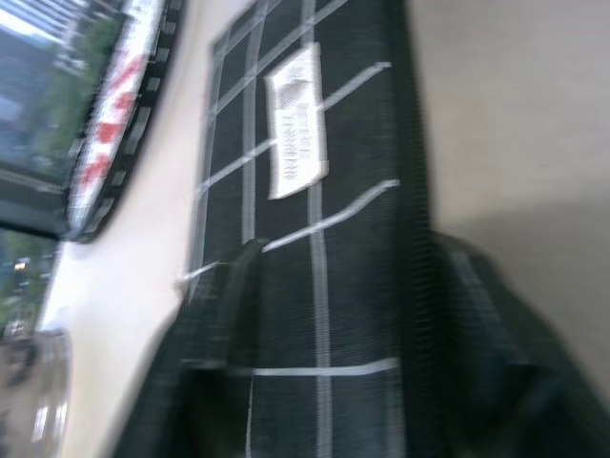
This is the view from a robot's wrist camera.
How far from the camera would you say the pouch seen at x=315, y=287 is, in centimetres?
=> 11.3 centimetres
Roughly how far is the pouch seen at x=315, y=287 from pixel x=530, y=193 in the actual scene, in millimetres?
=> 61 millimetres
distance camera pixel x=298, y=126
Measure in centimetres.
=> 14.6 centimetres
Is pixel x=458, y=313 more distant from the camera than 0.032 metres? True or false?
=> True
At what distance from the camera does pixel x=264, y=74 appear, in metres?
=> 0.181 metres
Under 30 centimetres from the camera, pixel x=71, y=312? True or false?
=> False
